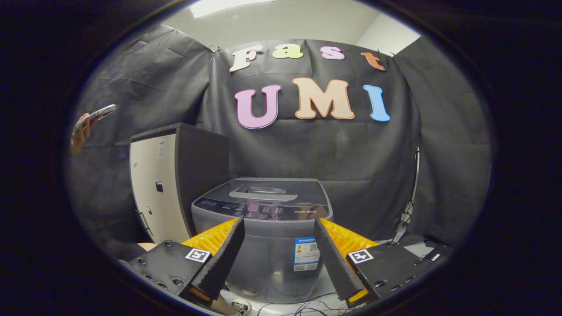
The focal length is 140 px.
Question: Which sits in front relative to the camera, the spot at (268, 80) or the spot at (170, 177)?
Answer: The spot at (170, 177).

Question: Can you tell me whether the spot at (356, 94) or the grey top-loading washing machine is closer to the camera?
Answer: The grey top-loading washing machine.

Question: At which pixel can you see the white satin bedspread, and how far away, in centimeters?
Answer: Not in view.

Question: Is the spot at (315, 187) more in the foreground than the tall cabinet?
Answer: No.

